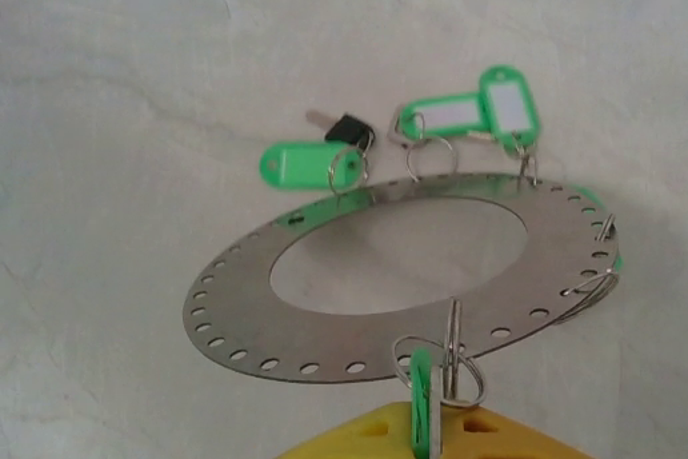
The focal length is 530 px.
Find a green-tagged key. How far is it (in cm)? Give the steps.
Location: (291, 164)
Edges: (259, 166), (364, 166)
Span in the image = 364 - 259 = 105 px
Physical span: about 5.0 cm
Distance = focal length * physical span / span in the image = 530 * 5.0 / 105 = 25.2 cm
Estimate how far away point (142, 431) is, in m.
0.209
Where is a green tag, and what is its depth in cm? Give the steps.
Location: (508, 100)
Edges: (486, 115), (533, 99)
Span in the image = sqrt((533 - 486)^2 + (115 - 99)^2) = 50 px
Physical span: about 2.3 cm
Distance = focal length * physical span / span in the image = 530 * 2.3 / 50 = 24.4 cm
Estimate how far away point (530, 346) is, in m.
0.204
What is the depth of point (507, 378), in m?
0.201
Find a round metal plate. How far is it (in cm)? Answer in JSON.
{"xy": [254, 334], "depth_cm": 16.7}
